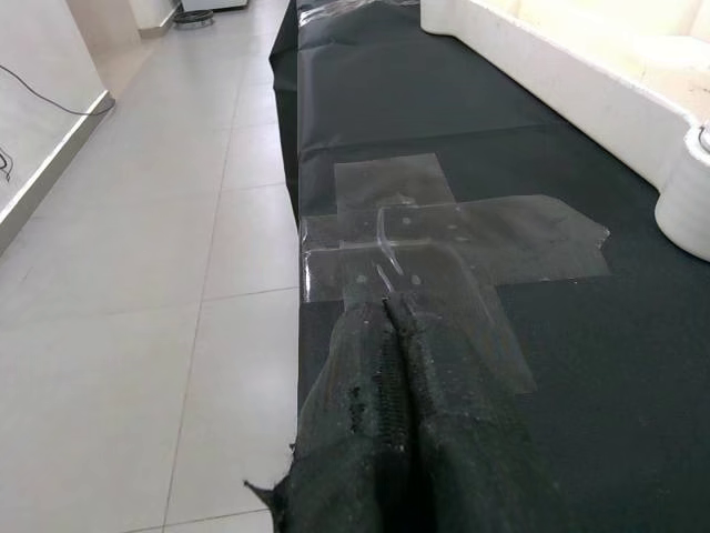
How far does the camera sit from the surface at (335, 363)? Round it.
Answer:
Somewhere near 3 inches.
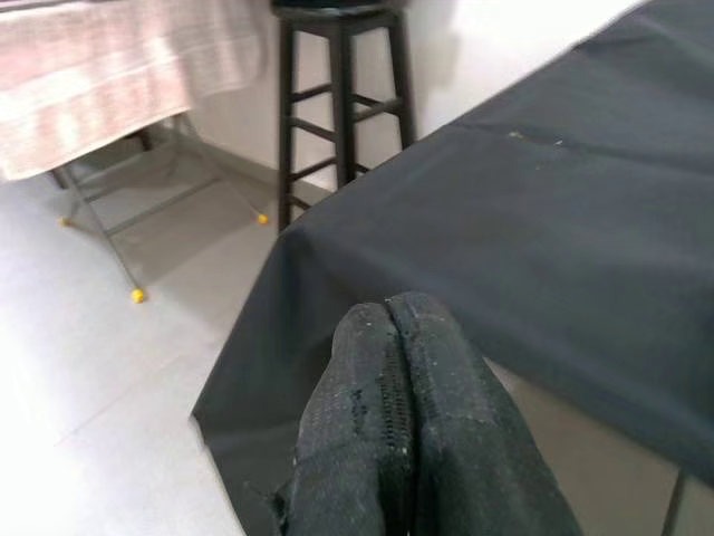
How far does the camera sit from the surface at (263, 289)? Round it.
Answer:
Somewhere near 12 inches.
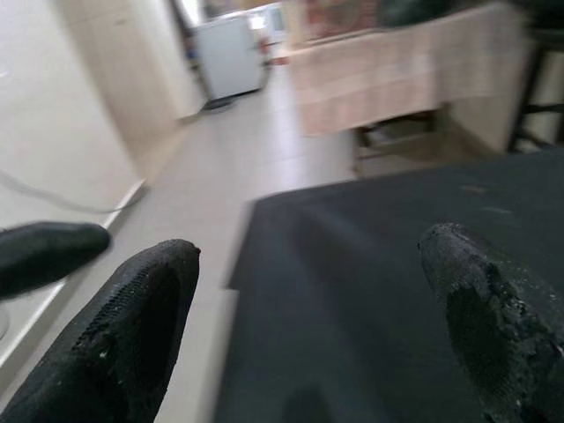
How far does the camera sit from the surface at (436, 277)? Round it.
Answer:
Somewhere near 4 inches.
